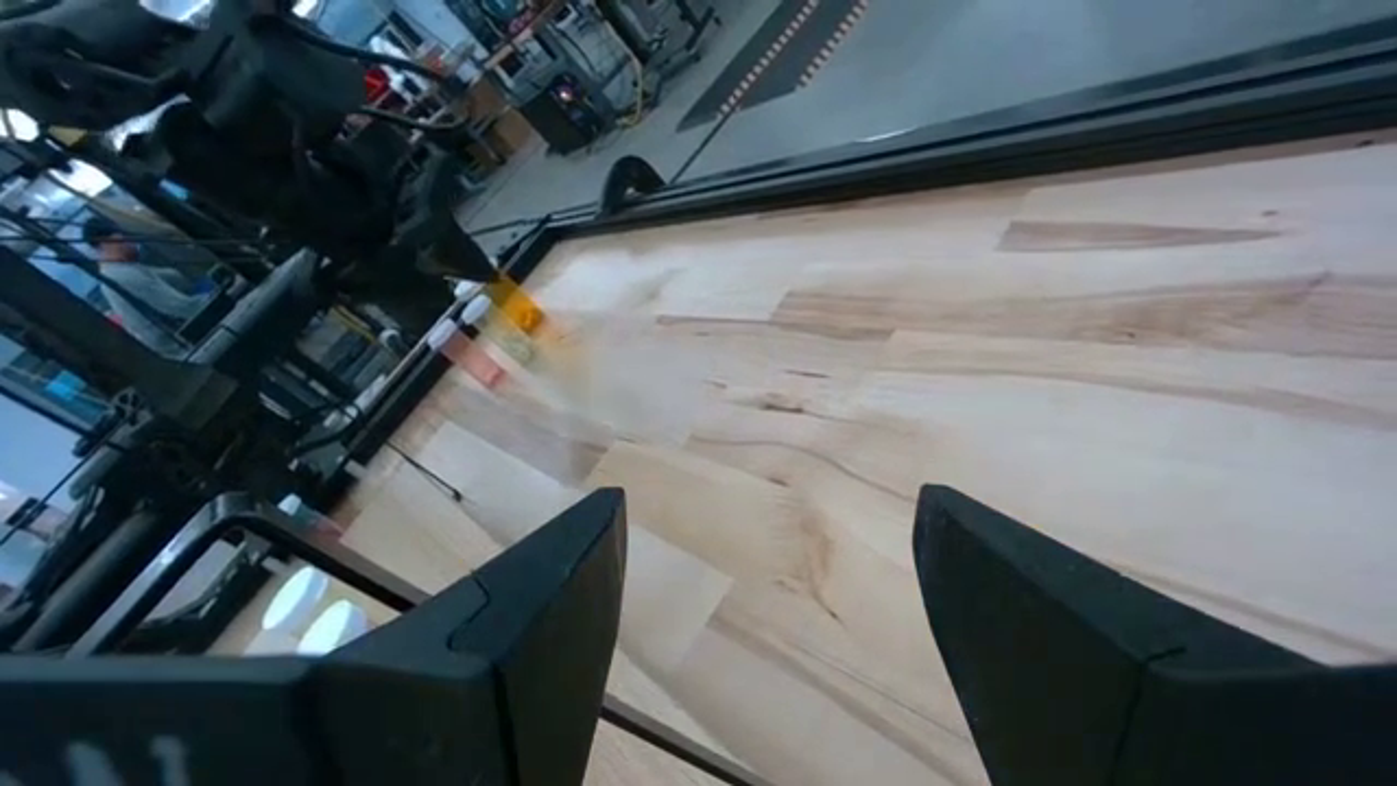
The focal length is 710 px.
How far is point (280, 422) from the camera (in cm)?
67.1
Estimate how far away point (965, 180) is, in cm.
35.4
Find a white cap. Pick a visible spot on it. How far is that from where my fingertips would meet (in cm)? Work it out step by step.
Where the fingertips would meet: at (770, 517), depth ≈ 10.9 cm
White cap: at (337, 623), depth ≈ 26.7 cm
Ahead = object depth - fingertip depth = 26.7 - 10.9 = 15.8 cm
Right of the fingertips ≈ -15.0 cm
Down from the fingertips ≈ 6.8 cm
Total distance = sqrt(ahead^2 + right^2 + down^2) = sqrt(15.8^2 + (-15.0)^2 + 6.8^2) = 22.8 cm
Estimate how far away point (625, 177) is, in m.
0.657
